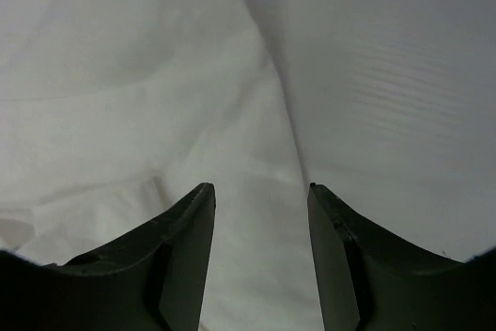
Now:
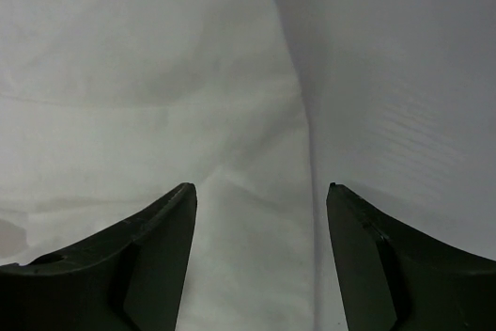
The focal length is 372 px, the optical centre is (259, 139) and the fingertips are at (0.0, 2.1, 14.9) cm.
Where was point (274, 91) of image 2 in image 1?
[239, 49]
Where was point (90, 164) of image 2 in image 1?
[81, 151]
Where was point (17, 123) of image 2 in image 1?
[6, 124]
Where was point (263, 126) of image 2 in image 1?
[235, 85]
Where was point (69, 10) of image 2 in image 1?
[34, 4]
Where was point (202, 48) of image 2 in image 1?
[164, 17]
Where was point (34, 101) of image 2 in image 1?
[18, 99]
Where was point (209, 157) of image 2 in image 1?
[190, 126]
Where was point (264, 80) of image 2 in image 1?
[228, 39]
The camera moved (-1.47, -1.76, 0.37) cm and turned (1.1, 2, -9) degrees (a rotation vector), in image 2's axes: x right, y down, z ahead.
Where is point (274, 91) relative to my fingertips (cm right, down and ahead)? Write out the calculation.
In image 1: (239, 49)
Lens distortion: small
Corrected for the turn = (239, 49) rotated by (-1.1, -2, 9) degrees = (240, 53)
Disparity in y = 53 - 91 = -38 px
Pixels from centre = 53 - 139 = -86 px
Depth = (focal length * move down - pixels from centre * move ahead) / disparity = (372 * (-1.76) - (-86) * 0.37) / (-38) = (-654.72 - (-31.82)) / (-38) = -622.9 / (-38) = 16.4 cm
Right of the camera = (x - centre x) * depth / focal length = (274 - 259) * 16.4 / 372 = 0.7 cm
Down from the camera = (y - centre y) * depth / focal length = (91 - 139) * 16.4 / 372 = -2.1 cm
From the fingertips = (right, down, depth) - fingertips = (0.7, -2.1, 16.4) - (0.0, 2.1, 14.9) = (0.7, -4.2, 1.5) cm
Between the fingers? no
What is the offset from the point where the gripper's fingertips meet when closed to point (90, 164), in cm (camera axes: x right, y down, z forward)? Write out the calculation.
In image 1: (81, 151)
Lens distortion: small
Corrected for the turn = (81, 151) rotated by (-1.1, -2, 9) degrees = (65, 129)
Disparity in y = 129 - 164 = -35 px
Pixels from centre = 129 - 139 = -10 px
Depth = (focal length * move down - pixels from centre * move ahead) / disparity = (372 * (-1.76) - (-10) * 0.37) / (-35) = (-654.72 - (-3.7)) / (-35) = -651.02 / (-35) = 18.6 cm
Right of the camera = (x - centre x) * depth / focal length = (90 - 259) * 18.6 / 372 = -8.5 cm
Down from the camera = (y - centre y) * depth / focal length = (164 - 139) * 18.6 / 372 = 1.3 cm
From the fingertips = (right, down, depth) - fingertips = (-8.5, 1.3, 18.6) - (0.0, 2.1, 14.9) = (-8.5, -0.8, 3.7) cm
Between the fingers? no
